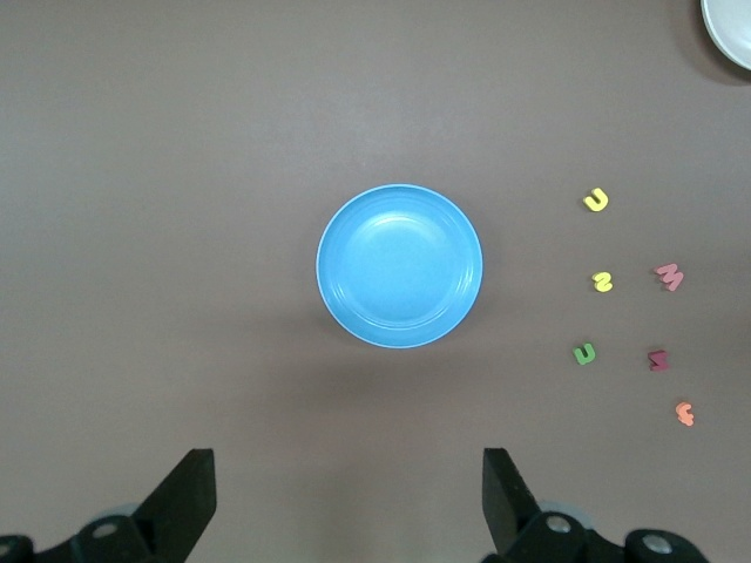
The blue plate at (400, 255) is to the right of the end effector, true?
Yes.
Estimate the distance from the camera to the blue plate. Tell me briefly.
55.9 centimetres from the camera.
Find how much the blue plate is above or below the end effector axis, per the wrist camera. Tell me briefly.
A correction of 6.6 centimetres up.
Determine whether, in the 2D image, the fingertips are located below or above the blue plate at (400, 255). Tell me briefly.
In the 2D image, the fingertips are below the blue plate at (400, 255).
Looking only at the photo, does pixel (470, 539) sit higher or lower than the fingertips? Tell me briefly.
Pixel (470, 539) is lower in the photo.
